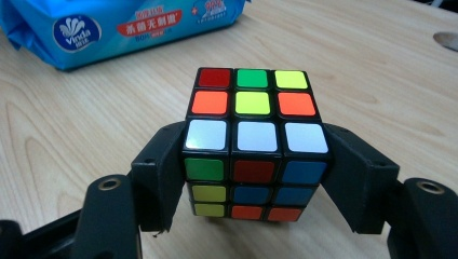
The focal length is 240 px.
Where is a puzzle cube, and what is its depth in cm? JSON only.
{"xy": [254, 141], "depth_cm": 8.1}
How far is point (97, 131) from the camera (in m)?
0.17
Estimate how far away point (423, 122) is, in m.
0.18
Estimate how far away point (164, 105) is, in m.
0.19
